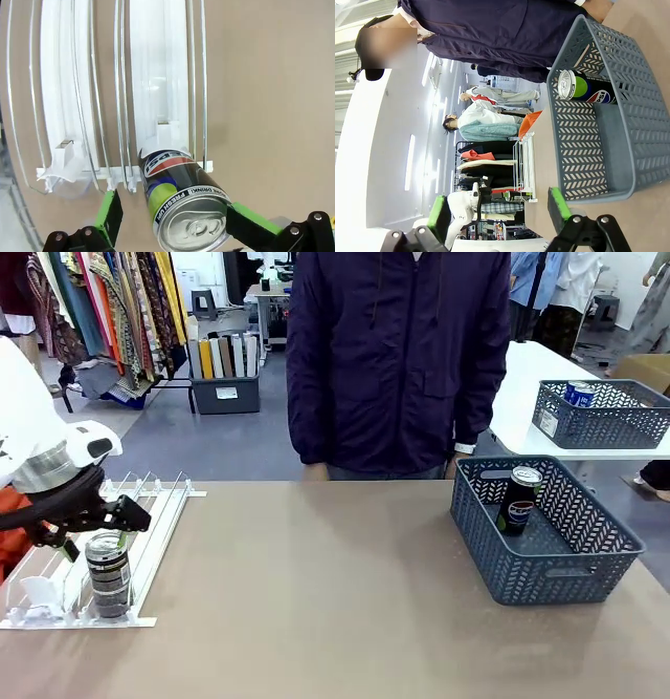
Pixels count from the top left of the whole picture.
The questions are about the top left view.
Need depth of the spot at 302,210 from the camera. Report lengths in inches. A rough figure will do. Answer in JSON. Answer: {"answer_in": 12}
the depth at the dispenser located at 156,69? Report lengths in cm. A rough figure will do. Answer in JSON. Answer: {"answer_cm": 24}
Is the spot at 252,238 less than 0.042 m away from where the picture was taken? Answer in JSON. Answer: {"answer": false}
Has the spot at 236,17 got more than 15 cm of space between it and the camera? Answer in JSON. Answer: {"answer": true}
